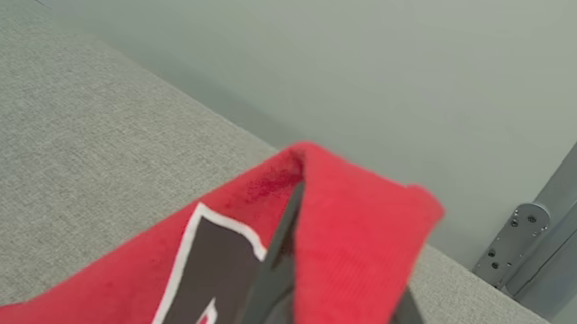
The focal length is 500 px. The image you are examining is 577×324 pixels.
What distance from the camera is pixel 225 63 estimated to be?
1.924 ft

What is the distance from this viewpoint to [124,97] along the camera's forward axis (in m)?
0.36

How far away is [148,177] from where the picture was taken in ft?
1.00

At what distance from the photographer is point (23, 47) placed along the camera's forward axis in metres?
0.38

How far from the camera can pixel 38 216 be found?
26.6 centimetres
